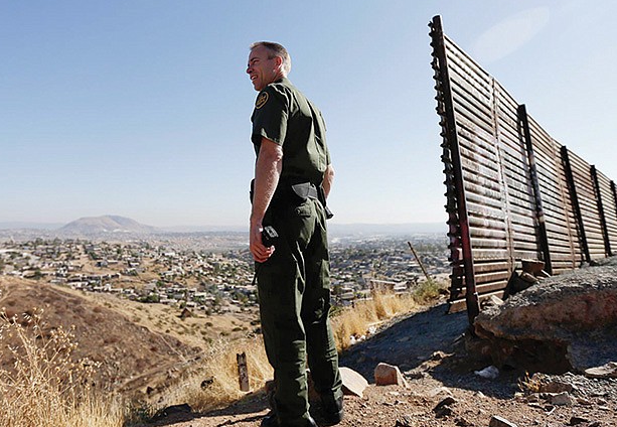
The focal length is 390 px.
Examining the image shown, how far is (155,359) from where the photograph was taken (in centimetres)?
2119

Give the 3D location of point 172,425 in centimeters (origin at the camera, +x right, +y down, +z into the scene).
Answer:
(-106, 165, 303)

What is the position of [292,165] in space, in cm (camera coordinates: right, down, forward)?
(-10, -30, 246)

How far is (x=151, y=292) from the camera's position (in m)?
40.2

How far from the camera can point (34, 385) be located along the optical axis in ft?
8.48

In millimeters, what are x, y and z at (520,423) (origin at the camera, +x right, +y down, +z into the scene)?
(1224, 1209, 2223)

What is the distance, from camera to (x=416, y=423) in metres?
2.33

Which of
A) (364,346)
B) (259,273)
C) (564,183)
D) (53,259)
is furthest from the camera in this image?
(53,259)

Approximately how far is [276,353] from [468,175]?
3383 mm

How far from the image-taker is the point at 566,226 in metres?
7.96

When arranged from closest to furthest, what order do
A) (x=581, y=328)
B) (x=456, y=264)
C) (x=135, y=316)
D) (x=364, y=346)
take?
(x=581, y=328) → (x=456, y=264) → (x=364, y=346) → (x=135, y=316)

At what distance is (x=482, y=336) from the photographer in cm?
382

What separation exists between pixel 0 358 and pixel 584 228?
10.5 metres

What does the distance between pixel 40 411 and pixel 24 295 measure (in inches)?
952

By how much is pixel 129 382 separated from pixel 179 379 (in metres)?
6.73

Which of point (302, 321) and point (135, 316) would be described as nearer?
point (302, 321)

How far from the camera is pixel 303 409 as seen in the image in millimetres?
2161

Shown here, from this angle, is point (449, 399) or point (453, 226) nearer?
point (449, 399)

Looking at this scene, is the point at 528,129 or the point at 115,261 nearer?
the point at 528,129

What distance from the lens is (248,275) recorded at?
61.3 meters

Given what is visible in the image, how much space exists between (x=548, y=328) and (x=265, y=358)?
3610mm

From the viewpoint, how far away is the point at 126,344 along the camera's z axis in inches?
855

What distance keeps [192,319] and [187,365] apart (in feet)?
56.5
